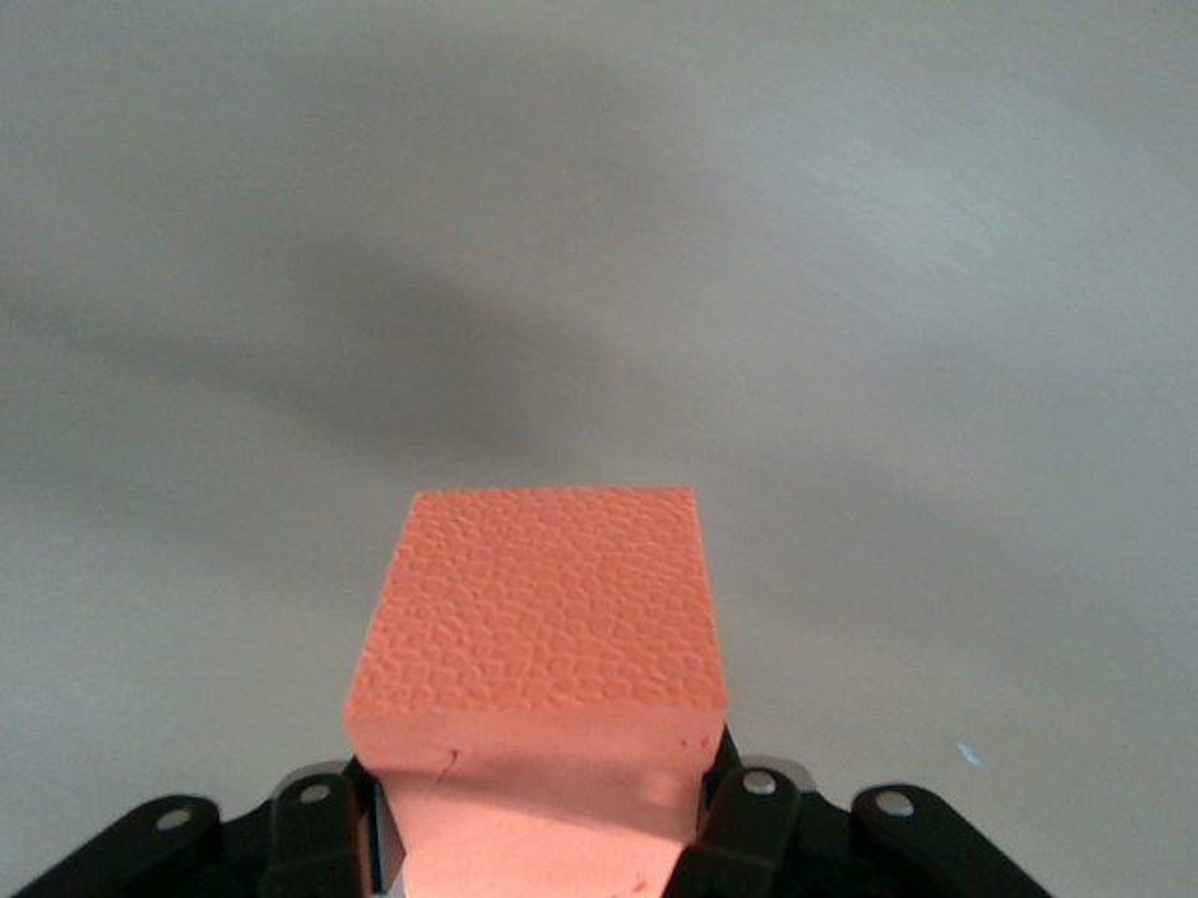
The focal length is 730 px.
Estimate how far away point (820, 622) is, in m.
0.324
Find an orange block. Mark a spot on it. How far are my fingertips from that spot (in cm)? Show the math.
Where the fingertips would meet: at (556, 715), depth ≈ 16.4 cm
Orange block: at (538, 700), depth ≈ 11.0 cm
Forward = object depth − fingertip depth = 11.0 − 16.4 = -5.4 cm
Right of the fingertips ≈ 0.1 cm
Down from the fingertips ≈ -2.2 cm
Distance = √(forward² + right² + down²) = √((-5.4)² + 0.1² + (-2.2)²) = 5.8 cm
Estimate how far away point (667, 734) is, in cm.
11.0
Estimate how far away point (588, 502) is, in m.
0.150
